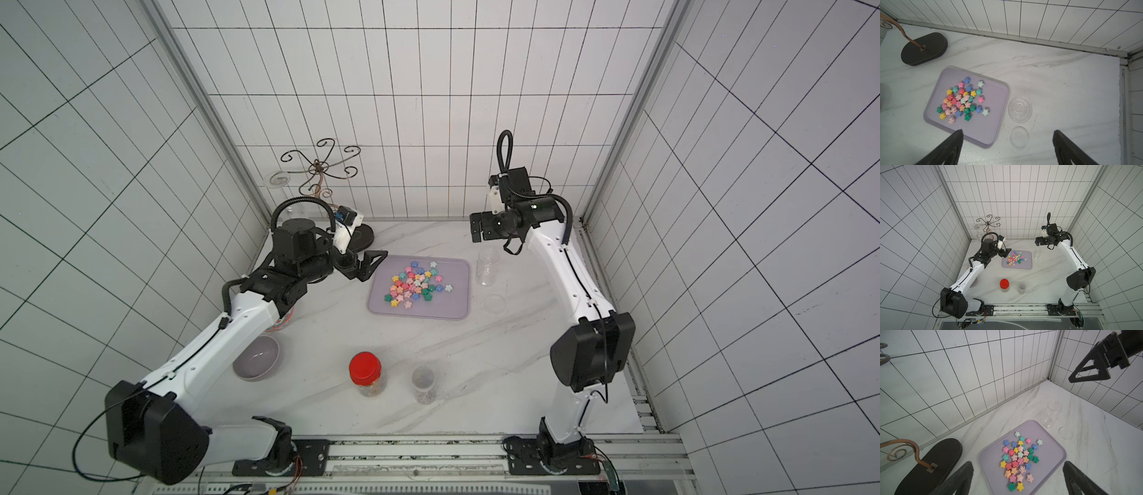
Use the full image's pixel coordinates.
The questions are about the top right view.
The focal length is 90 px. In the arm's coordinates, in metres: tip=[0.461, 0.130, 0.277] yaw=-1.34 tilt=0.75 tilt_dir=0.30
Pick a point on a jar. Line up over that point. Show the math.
Jar: at (1020, 109)
Where the gripper would land: (1012, 118)
Offset right in the picture ≈ 0.030 m
Offset up in the picture ≈ 0.030 m
Picture right, in the arm's axes = (cos(yaw), sin(yaw)) = (cos(-1.34), sin(-1.34)) = (0.229, -0.973)
Picture up, in the arm's axes = (-sin(yaw), cos(yaw)) = (0.973, 0.229)
Move = offset right × picture right + offset up × picture up = 0.030 × (0.229, -0.973) + 0.030 × (0.973, 0.229) = (0.036, -0.022) m
Goal = tip + move = (0.461, 0.130) + (0.036, -0.022) = (0.497, 0.108) m
Length of the move = √(0.036² + (-0.022)²) = 0.042 m
Lined up already (within 0.02 m)? 0.042 ≥ 0.02, so no
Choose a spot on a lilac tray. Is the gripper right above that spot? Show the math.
Lilac tray: at (988, 128)
Where the gripper would land: (1012, 118)
Offset right in the picture ≈ -0.092 m
Offset up in the picture ≈ -0.036 m
Picture right, in the arm's axes = (cos(yaw), sin(yaw)) = (cos(-1.34), sin(-1.34)) = (0.229, -0.973)
Picture up, in the arm's axes = (-sin(yaw), cos(yaw)) = (0.973, 0.229)
Move = offset right × picture right + offset up × picture up = -0.092 × (0.229, -0.973) + (-0.036) × (0.973, 0.229) = (-0.056, 0.081) m
Goal = tip + move = (0.461, 0.130) + (-0.056, 0.081) = (0.405, 0.211) m
Length of the move = √((-0.056)² + 0.081²) = 0.098 m
Lined up (within 0.02 m)? 0.098 ≥ 0.02, so no
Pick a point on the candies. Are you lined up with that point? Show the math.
Candies: at (964, 100)
Where the gripper would land: (1012, 118)
Offset right in the picture ≈ -0.190 m
Offset up in the picture ≈ 0.061 m
Picture right, in the arm's axes = (cos(yaw), sin(yaw)) = (cos(-1.34), sin(-1.34)) = (0.229, -0.973)
Picture up, in the arm's axes = (-sin(yaw), cos(yaw)) = (0.973, 0.229)
Move = offset right × picture right + offset up × picture up = -0.190 × (0.229, -0.973) + 0.061 × (0.973, 0.229) = (0.016, 0.199) m
Goal = tip + move = (0.461, 0.130) + (0.016, 0.199) = (0.477, 0.329) m
Length of the move = √(0.016² + 0.199²) = 0.200 m
Lined up (within 0.02 m)? 0.200 ≥ 0.02, so no
